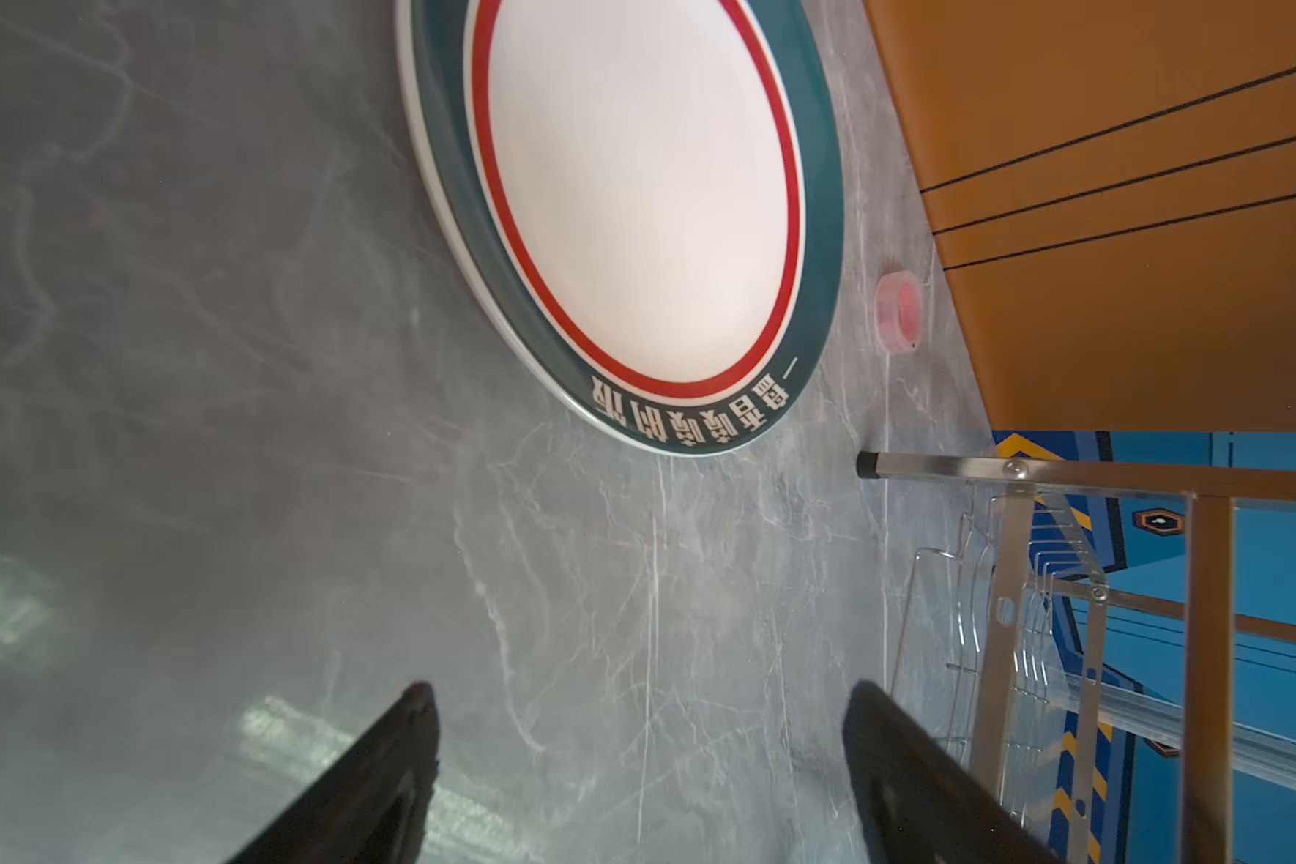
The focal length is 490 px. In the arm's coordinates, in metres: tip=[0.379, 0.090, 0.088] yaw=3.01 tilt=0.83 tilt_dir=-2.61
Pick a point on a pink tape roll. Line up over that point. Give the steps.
Pink tape roll: pixel (898, 310)
Going straight down, the gripper lands at: (480, 610)
Gap right in the image ≈ 0.266 m
Gap up in the image ≈ 0.123 m
Image right, in the arm's axes = (cos(yaw), sin(yaw)) = (cos(3.01), sin(3.01)) = (-0.991, 0.131)
Image up, in the arm's axes = (-sin(yaw), cos(yaw)) = (-0.131, -0.991)
Move = gap right × image right + gap up × image up = 0.266 × (-0.991, 0.131) + 0.123 × (-0.131, -0.991) = (-0.280, -0.087) m
Goal = tip + move = (0.379, 0.090) + (-0.280, -0.087) = (0.099, 0.003) m
Length of the move = √((-0.280)² + (-0.087)²) = 0.293 m
Lined up before moving (within 0.02 m)? 0.293 ≥ 0.02, so no
